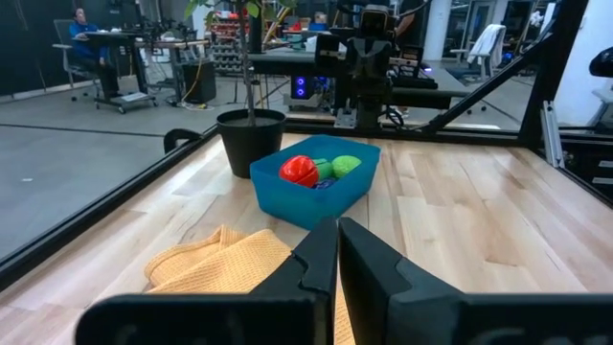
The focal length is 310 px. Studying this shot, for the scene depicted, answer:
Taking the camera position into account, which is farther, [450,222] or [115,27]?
[115,27]

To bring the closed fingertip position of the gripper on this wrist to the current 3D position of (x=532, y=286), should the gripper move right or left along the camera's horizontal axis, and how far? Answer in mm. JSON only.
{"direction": "right", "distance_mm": 241}

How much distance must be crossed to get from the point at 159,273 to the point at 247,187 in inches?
9.10

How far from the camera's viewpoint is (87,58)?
359.6cm

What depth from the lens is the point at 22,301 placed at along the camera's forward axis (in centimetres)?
32.1

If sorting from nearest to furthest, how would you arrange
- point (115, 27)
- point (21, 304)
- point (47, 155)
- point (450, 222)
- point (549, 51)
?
point (21, 304) → point (450, 222) → point (549, 51) → point (47, 155) → point (115, 27)

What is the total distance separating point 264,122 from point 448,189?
1.160 ft

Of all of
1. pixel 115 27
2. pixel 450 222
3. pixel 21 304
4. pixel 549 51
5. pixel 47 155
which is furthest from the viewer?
pixel 115 27

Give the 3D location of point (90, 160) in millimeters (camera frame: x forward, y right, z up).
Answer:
(2416, -1720, 119)

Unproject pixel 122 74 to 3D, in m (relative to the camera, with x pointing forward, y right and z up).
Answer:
(3.774, -2.297, 1.244)

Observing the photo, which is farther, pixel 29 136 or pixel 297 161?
pixel 29 136

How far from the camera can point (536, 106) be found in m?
0.71

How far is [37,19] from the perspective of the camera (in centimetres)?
364.9

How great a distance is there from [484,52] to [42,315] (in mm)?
4161

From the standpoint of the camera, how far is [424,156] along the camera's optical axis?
2.221ft

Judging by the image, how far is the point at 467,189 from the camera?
1.773 ft

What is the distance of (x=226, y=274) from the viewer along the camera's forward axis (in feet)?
1.04

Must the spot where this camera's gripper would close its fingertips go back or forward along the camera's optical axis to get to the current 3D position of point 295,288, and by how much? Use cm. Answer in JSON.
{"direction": "back", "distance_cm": 5.0}

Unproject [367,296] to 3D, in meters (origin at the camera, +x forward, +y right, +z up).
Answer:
(0.071, 0.013, -0.028)

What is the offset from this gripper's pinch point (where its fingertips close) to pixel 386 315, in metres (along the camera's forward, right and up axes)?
(-0.050, 0.005, -0.008)

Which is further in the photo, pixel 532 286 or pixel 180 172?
pixel 180 172

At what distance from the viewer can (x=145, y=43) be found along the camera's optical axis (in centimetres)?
349.5

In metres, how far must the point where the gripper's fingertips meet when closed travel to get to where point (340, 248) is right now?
0.02

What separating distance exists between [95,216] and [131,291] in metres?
0.17

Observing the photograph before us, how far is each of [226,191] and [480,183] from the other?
1.489 ft

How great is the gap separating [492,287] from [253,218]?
316 millimetres

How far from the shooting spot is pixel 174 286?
30.5cm
